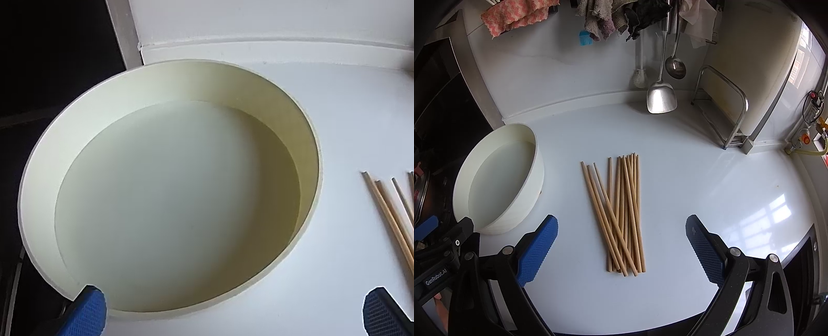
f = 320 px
In this image, the depth of pixel (234,138) is roughly 13.6 inches.
Of pixel (345,49) and pixel (398,298), the camera is closer to pixel (398,298).
From the lens, pixel (163,255) is about 10.6 inches away.
The camera sees pixel (136,222) at a depth of 11.6 inches.
From where the picture was taken, pixel (165,227) is about 11.3 inches away.
Pixel (195,286) sits 9.8 inches from the camera.
The real-world distance between pixel (234,138) and pixel (398,298) is approximately 9.3 inches.
The Euclidean distance from pixel (136,222) to pixel (165,227) measures 1.2 inches.
